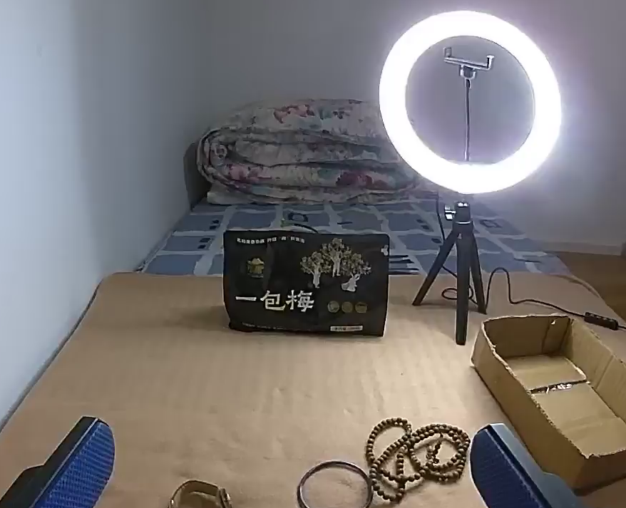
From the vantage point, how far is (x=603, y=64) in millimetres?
1643

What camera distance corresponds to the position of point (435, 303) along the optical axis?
72.9 centimetres

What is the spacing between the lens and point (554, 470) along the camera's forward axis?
0.342 metres

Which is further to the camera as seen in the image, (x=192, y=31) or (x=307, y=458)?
(x=192, y=31)

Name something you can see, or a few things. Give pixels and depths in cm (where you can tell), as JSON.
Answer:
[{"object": "rolled quilt", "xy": [301, 149], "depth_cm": 132.8}, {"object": "thin bangle", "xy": [334, 490]}, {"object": "brown bead string", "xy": [416, 454]}, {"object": "tan blanket", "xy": [215, 392], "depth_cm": 49.3}]

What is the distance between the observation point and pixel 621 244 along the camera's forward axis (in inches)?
78.29

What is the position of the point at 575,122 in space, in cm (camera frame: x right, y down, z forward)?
(125.2, -65.7, 176.3)

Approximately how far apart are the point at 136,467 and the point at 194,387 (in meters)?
0.140

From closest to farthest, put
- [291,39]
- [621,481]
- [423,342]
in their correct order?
[621,481] < [423,342] < [291,39]

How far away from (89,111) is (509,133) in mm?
668

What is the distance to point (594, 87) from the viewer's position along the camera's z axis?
1.690 meters

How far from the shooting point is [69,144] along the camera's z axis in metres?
0.606

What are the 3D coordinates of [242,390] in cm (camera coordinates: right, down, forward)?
(-8.3, 16.0, 49.8)

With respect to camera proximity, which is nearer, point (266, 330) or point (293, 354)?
point (293, 354)

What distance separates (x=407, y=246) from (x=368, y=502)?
2.459 ft

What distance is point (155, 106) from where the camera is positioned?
1.003 metres

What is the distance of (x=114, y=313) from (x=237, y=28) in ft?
4.430

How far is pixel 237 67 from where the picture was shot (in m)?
1.630
